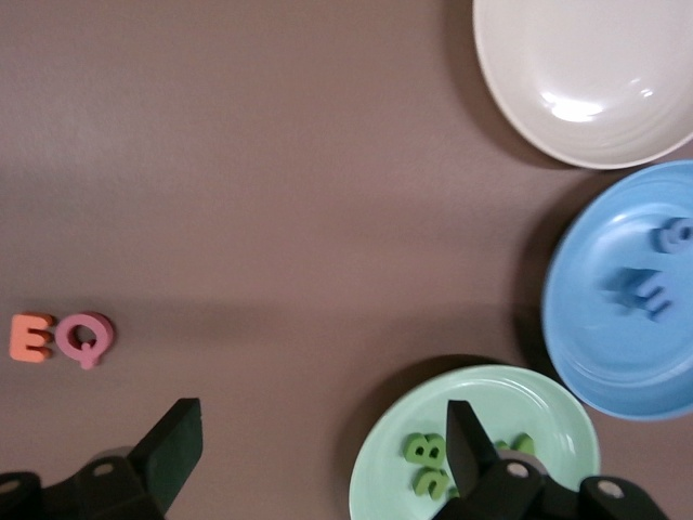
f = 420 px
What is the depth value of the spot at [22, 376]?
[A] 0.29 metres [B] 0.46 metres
[A] 0.29 metres
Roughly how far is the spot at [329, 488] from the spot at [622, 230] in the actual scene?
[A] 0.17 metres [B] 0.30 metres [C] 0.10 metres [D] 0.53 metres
[B] 0.30 metres
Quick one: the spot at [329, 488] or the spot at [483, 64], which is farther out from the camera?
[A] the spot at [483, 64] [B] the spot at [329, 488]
[B] the spot at [329, 488]
